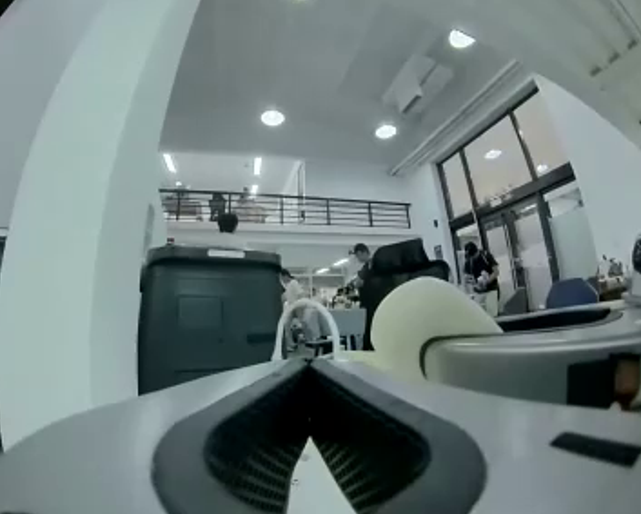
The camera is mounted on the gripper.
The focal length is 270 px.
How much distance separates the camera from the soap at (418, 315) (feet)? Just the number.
0.4

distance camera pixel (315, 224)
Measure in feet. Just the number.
21.4

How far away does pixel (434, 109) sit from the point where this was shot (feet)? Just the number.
17.9

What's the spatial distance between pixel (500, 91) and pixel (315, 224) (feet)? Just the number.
16.3

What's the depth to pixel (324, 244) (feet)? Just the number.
21.4

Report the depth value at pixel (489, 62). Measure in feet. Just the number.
13.9

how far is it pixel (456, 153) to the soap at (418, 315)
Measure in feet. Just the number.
24.4

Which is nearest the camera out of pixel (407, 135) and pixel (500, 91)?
pixel (500, 91)

